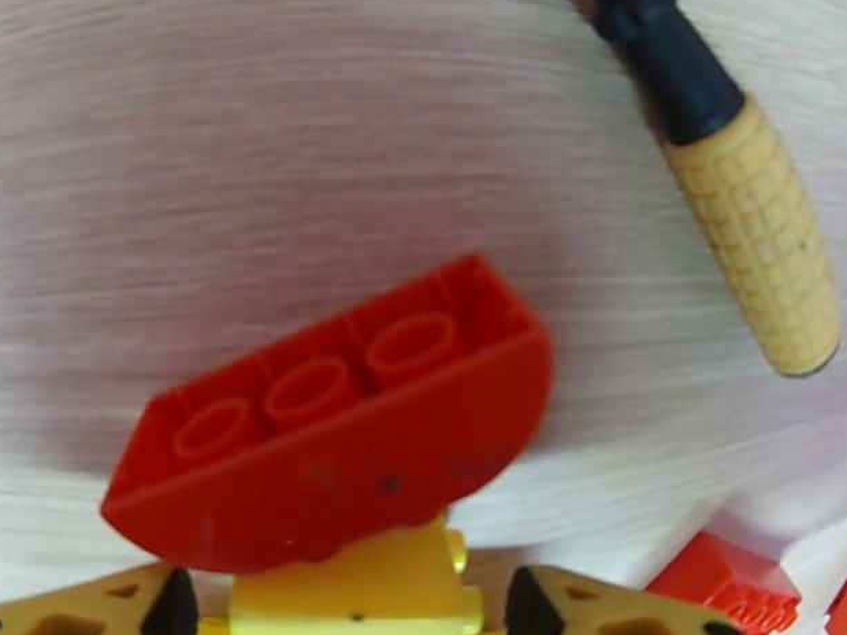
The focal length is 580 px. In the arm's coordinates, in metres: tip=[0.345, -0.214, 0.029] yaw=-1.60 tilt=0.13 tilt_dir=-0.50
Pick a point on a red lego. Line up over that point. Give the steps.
Red lego: pixel (344, 434)
Spot straight below the gripper: (360, 593)
Offset right in the picture ≈ -0.003 m
Offset up in the picture ≈ 0.039 m
Picture right, in the arm's axes = (cos(yaw), sin(yaw)) = (cos(-1.60), sin(-1.60)) = (-0.029, -1.000)
Picture up, in the arm's axes = (-sin(yaw), cos(yaw)) = (1.000, -0.029)
Move = offset right * picture right + offset up * picture up = -0.003 * (-0.029, -1.000) + 0.039 * (1.000, -0.029) = (0.039, 0.002) m
Goal = tip + move = (0.345, -0.214) + (0.039, 0.002) = (0.384, -0.212) m
Distance to move = sqrt(0.039^2 + 0.002^2) = 0.039 m
Lined up already (within 0.02 m)? 0.039 >= 0.02, so no
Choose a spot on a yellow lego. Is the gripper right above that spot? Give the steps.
Yellow lego: pixel (359, 630)
Spot straight below the gripper: (360, 593)
Offset right in the picture ≈ -0.001 m
Offset up in the picture ≈ 0.001 m
Picture right, in the arm's axes = (cos(yaw), sin(yaw)) = (cos(-1.60), sin(-1.60)) = (-0.029, -1.000)
Picture up, in the arm's axes = (-sin(yaw), cos(yaw)) = (1.000, -0.029)
Move = offset right * picture right + offset up * picture up = -0.001 * (-0.029, -1.000) + 0.001 * (1.000, -0.029) = (0.001, 0.001) m
Goal = tip + move = (0.345, -0.214) + (0.001, 0.001) = (0.346, -0.213) m
Distance to move = sqrt(0.001^2 + 0.001^2) = 0.001 m
Lined up (within 0.02 m)? 0.001 < 0.02, so yes
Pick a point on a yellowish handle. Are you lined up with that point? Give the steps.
Yellowish handle: pixel (739, 177)
Spot straight below the gripper: (360, 593)
Offset right in the picture ≈ 0.057 m
Offset up in the picture ≈ 0.072 m
Picture right, in the arm's axes = (cos(yaw), sin(yaw)) = (cos(-1.60), sin(-1.60)) = (-0.029, -1.000)
Picture up, in the arm's axes = (-sin(yaw), cos(yaw)) = (1.000, -0.029)
Move = offset right * picture right + offset up * picture up = 0.057 * (-0.029, -1.000) + 0.072 * (1.000, -0.029) = (0.070, -0.059) m
Goal = tip + move = (0.345, -0.214) + (0.070, -0.059) = (0.415, -0.273) m
Distance to move = sqrt(0.070^2 + (-0.059)^2) = 0.092 m
Lined up (within 0.02 m)? 0.092 >= 0.02, so no
